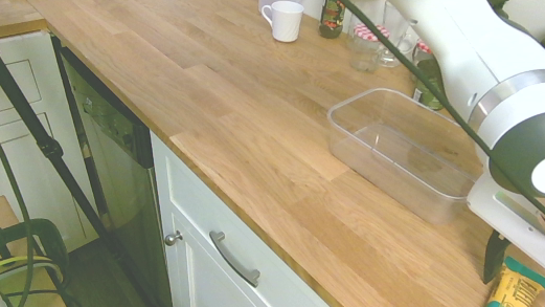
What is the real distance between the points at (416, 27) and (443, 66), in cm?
5.5
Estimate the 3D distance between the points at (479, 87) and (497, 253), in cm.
25.0
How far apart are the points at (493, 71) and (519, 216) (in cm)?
18.9
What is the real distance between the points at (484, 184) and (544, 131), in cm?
19.6
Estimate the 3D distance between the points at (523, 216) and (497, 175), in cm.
16.1
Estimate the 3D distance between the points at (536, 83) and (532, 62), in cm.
3.2
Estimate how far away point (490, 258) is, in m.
0.500
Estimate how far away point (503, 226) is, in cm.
45.9
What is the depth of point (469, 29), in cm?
35.7
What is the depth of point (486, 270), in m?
0.511
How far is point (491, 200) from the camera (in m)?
0.463
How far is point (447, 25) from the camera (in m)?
0.351
